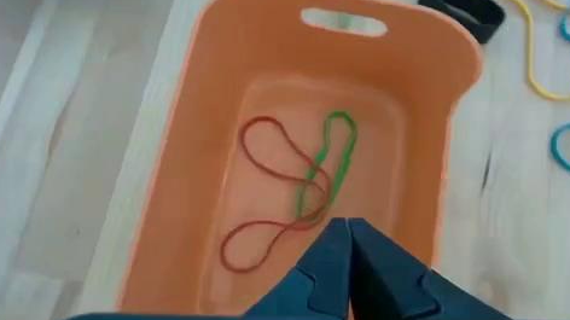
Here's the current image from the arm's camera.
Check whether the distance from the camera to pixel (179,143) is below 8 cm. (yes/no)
No
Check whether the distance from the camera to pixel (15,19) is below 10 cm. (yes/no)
No
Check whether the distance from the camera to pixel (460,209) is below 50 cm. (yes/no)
Yes
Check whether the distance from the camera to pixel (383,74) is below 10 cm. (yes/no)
No
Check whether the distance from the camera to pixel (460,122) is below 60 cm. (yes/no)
Yes
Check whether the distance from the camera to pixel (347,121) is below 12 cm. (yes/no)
No
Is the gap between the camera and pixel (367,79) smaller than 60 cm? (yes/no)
Yes
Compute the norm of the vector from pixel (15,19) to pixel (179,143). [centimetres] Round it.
19 cm
